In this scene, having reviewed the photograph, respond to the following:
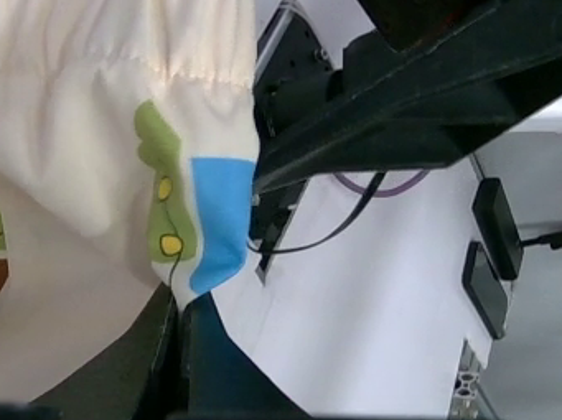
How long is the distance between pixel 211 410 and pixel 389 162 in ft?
0.37

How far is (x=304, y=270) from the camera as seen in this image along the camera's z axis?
564 mm

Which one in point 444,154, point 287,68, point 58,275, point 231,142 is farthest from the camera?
point 287,68

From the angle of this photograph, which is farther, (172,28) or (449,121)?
(449,121)

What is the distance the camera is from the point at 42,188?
0.13 metres

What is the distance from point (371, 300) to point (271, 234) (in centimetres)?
18.1

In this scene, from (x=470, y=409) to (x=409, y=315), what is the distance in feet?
0.65

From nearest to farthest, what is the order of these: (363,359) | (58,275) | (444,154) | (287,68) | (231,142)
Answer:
(231,142) < (58,275) < (444,154) < (287,68) < (363,359)

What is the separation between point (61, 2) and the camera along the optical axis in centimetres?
14.1

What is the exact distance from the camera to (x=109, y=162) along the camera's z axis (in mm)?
136

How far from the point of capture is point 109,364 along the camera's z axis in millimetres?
91

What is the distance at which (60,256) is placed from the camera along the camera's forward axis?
15.4 centimetres

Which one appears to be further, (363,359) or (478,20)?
(363,359)

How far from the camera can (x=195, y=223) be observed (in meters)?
0.13

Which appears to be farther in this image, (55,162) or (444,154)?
(444,154)

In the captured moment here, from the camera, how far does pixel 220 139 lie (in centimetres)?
13.0

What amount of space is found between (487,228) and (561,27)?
0.81 m

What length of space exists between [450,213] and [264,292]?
15.98 inches

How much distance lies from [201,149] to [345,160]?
0.153 feet

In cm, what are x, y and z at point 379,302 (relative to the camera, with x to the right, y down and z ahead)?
(9.9, 9.4, 67.2)

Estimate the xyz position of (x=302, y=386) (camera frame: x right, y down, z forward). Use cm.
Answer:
(1.7, 15.0, 55.2)

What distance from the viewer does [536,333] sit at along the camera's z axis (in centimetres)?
127.0

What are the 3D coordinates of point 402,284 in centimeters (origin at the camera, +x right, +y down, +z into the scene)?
(13.1, 8.1, 71.7)
